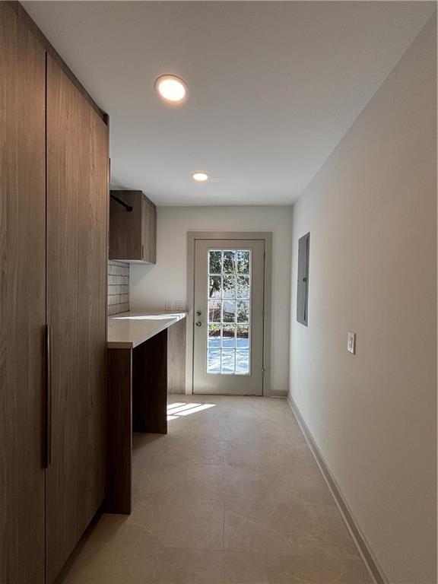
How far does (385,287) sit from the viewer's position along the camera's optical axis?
135 cm

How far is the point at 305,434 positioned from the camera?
8.93 feet

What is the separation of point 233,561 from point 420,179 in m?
1.84

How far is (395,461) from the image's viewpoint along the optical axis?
4.12 feet

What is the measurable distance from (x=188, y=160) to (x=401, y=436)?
2.13m

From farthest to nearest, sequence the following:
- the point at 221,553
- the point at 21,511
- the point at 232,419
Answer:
1. the point at 232,419
2. the point at 221,553
3. the point at 21,511

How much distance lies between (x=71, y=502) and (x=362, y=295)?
1.67m

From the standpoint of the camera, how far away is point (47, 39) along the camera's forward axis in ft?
3.93

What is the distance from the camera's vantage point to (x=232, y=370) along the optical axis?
3.74m

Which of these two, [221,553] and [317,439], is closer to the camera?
[221,553]

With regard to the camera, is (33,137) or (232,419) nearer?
(33,137)

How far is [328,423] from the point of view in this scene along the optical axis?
6.93 ft

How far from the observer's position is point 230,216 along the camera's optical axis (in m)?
3.68

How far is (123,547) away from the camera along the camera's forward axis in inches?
60.7

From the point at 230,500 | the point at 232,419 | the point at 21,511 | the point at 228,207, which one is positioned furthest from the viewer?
the point at 228,207

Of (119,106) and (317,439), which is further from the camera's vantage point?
(317,439)

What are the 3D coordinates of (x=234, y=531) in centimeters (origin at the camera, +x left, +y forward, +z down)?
(-8, 165, 127)

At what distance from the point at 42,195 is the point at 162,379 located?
1945 millimetres

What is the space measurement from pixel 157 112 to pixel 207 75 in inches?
16.3

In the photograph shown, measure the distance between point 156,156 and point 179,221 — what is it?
147 cm

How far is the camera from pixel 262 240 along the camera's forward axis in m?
3.66

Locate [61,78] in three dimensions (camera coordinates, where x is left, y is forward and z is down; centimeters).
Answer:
(64, 126, -87)

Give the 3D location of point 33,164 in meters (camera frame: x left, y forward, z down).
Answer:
(0.65, 1.08, -0.44)
